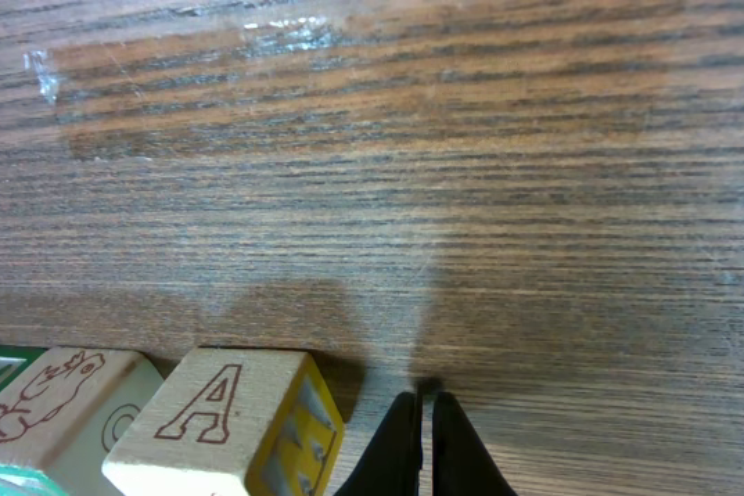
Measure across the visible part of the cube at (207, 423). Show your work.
Actual size ≈ 4.2 cm
Edge pixels: (133, 423), (341, 423)
Size in pixels = 341 - 133 = 208 px
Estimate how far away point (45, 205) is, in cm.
8.5
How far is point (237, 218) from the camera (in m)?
0.078
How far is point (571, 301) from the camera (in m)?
0.076
